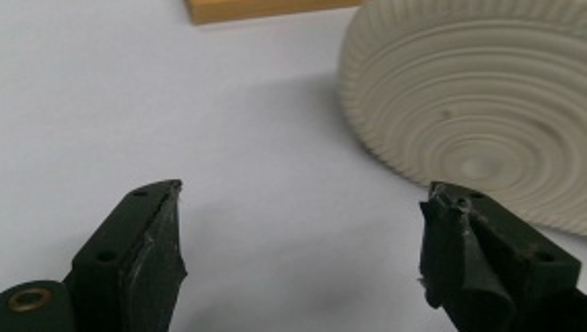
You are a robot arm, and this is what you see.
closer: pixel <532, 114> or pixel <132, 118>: Pixel <532, 114>
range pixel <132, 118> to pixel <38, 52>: 0.05 metres
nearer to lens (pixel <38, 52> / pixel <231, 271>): Pixel <231, 271>
